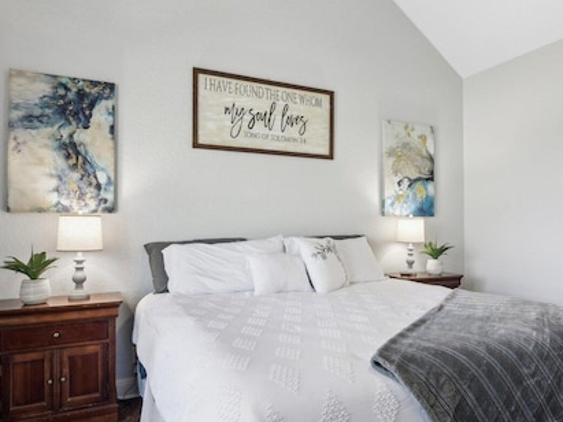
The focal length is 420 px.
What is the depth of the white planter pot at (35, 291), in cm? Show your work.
Endpoints: (19, 291), (51, 291)
Real span: about 18.1 cm
Span in pixels = 51 - 19 = 32 px
Distance = focal length * real span / span in pixels = 420 * 18.1 / 32 = 237.6 cm
